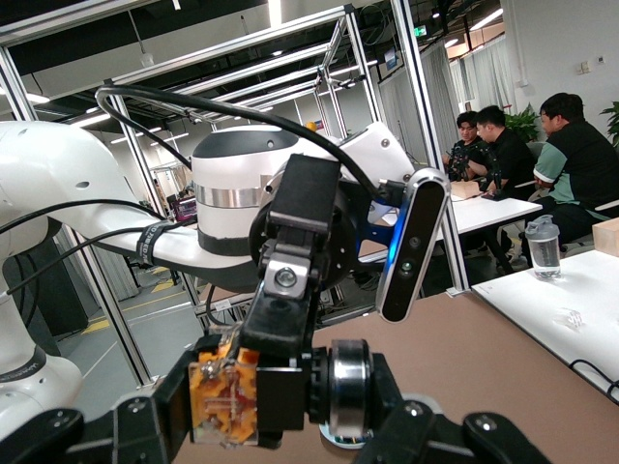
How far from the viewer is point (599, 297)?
1036 millimetres

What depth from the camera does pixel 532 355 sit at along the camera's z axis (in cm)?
89.5

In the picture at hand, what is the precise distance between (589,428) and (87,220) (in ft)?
2.87

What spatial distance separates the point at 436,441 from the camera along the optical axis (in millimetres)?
103

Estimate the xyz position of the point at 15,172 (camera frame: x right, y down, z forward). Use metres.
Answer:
(-0.299, -0.062, 0.375)

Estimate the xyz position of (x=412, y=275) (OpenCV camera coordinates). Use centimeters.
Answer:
(6.1, 2.6, 22.8)

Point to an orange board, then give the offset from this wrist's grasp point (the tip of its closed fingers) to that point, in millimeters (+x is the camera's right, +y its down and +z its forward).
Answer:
(222, 395), offset (-20, -4, -35)

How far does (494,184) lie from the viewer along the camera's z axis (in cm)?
244.0

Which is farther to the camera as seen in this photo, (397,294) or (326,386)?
(397,294)

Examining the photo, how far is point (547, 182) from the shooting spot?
6.972 ft

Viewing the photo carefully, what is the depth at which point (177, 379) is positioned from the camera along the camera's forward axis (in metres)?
0.13

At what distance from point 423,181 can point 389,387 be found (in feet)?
0.41

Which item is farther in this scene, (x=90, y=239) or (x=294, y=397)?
(x=90, y=239)

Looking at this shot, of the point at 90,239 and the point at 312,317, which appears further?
the point at 90,239

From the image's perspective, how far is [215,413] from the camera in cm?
12.9

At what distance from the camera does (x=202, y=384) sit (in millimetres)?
128

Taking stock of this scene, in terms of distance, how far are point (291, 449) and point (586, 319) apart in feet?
2.66

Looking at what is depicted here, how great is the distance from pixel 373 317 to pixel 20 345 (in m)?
0.99
